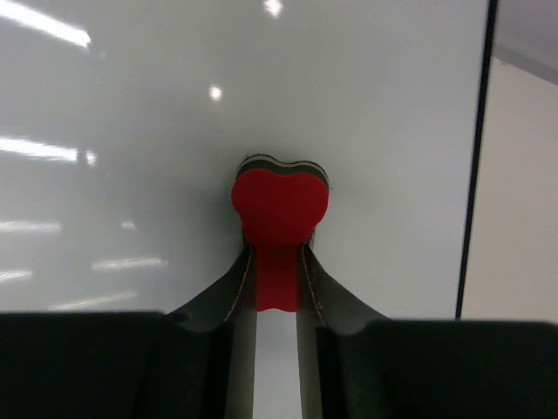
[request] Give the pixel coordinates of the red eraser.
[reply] (279,205)
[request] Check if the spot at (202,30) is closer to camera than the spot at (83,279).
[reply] Yep
